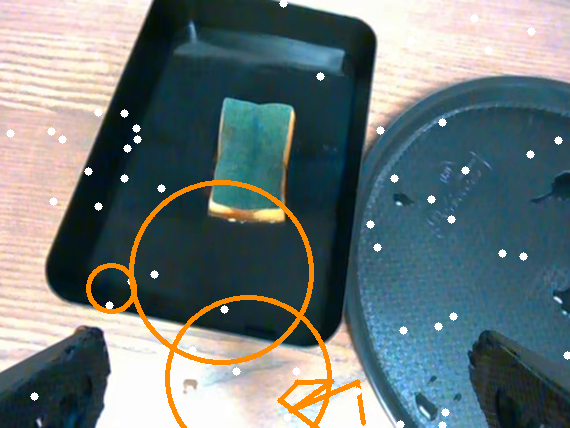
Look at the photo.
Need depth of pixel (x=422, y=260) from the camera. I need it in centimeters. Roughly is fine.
30 centimetres
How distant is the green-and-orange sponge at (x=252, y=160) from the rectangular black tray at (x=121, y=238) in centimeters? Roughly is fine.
11 centimetres
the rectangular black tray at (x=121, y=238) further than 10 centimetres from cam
yes
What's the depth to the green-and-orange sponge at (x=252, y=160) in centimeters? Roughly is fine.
29 centimetres
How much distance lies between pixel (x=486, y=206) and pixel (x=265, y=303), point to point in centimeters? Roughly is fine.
20 centimetres
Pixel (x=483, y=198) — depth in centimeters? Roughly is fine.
32 centimetres
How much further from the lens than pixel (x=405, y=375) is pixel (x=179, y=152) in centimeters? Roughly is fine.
5 centimetres
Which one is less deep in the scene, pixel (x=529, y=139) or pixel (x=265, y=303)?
pixel (x=265, y=303)
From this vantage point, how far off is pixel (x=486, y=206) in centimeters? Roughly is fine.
32 centimetres
